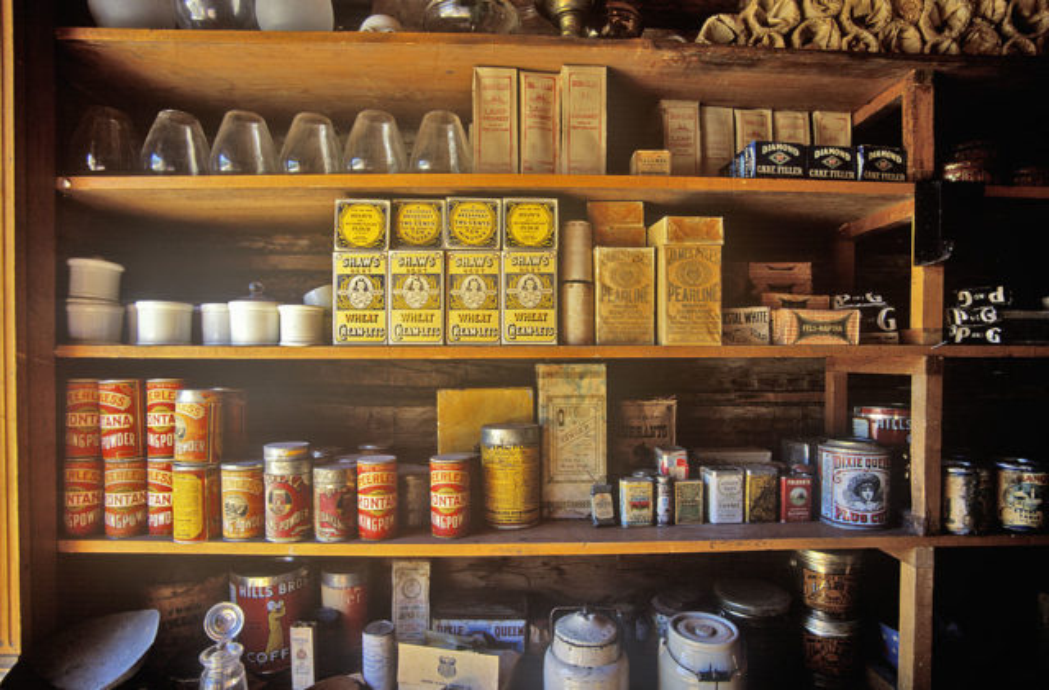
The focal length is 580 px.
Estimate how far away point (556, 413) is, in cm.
98.6
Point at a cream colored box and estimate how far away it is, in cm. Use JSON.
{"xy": [571, 435], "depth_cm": 98.9}
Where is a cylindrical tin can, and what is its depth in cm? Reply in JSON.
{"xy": [269, 610], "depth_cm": 95.4}
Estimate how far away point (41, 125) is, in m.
0.90
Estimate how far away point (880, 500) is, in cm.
93.3
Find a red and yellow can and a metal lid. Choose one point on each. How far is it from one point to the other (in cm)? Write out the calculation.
Red and yellow can: pixel (125, 497), depth ~ 92.2 cm
Metal lid: pixel (751, 597), depth ~ 99.1 cm
Gap in the image plane ~ 103.6 cm
Depth gap = 99.1 - 92.2 = 6.9 cm
Total distance = sqrt(gap in the image plane**2 + depth gap**2) = sqrt(103.6**2 + 6.9**2) = 103.8 cm
